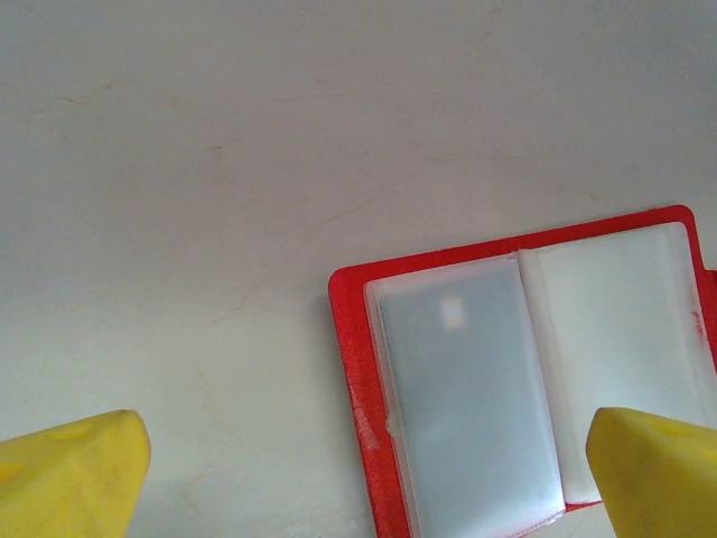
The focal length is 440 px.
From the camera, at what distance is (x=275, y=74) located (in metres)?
0.16

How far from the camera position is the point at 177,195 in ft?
0.50

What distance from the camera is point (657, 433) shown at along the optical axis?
77mm

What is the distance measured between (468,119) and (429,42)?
0.113 ft

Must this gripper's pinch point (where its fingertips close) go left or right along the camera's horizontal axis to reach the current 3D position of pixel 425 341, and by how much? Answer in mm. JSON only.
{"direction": "right", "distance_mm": 23}

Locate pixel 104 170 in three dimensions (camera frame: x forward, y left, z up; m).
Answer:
(0.149, 0.087, 0.033)

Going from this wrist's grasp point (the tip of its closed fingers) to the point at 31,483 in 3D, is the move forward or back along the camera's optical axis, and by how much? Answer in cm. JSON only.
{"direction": "back", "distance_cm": 3.0}

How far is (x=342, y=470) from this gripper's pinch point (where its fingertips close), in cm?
7.2

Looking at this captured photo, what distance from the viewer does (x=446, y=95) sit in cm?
17.3

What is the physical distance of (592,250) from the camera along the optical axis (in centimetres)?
17.7

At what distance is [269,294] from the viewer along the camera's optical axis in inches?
6.12

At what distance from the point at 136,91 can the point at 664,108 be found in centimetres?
21.5

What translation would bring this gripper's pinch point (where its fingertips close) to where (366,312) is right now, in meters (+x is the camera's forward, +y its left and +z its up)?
(0.066, -0.001, 0.019)

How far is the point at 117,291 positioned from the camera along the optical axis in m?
0.15

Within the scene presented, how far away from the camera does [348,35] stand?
16.8cm

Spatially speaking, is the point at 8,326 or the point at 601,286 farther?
the point at 601,286

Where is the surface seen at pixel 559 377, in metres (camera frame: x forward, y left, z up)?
(0.171, -0.078, -0.042)

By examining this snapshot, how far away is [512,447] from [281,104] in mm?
155

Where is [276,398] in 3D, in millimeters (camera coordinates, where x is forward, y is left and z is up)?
(153, 29, -45)

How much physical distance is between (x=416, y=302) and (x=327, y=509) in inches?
3.13

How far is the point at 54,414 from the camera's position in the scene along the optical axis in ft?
0.46

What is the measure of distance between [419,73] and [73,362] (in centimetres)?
16.2

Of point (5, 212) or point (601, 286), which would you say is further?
point (601, 286)

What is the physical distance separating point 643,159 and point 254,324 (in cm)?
17.4

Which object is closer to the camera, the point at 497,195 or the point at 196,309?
the point at 196,309
